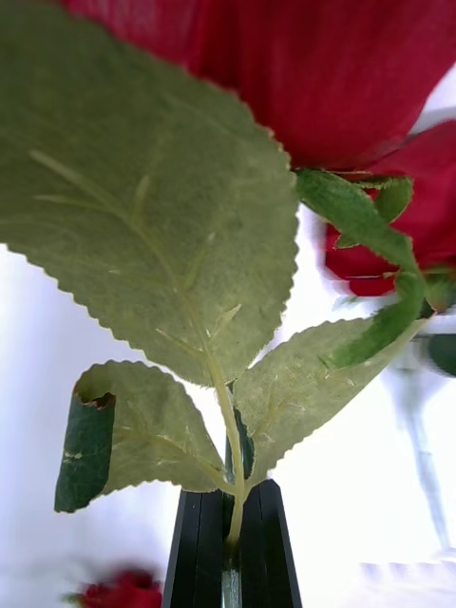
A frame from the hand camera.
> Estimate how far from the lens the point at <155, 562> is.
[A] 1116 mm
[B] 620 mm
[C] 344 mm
[C] 344 mm
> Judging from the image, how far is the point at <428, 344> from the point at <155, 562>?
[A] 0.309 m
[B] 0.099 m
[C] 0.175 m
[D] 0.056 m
[A] 0.309 m
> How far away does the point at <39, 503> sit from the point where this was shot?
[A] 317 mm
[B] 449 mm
[A] 317 mm
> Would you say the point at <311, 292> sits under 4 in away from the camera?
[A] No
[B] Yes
[A] No
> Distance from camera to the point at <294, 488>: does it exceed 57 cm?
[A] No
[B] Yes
[A] No
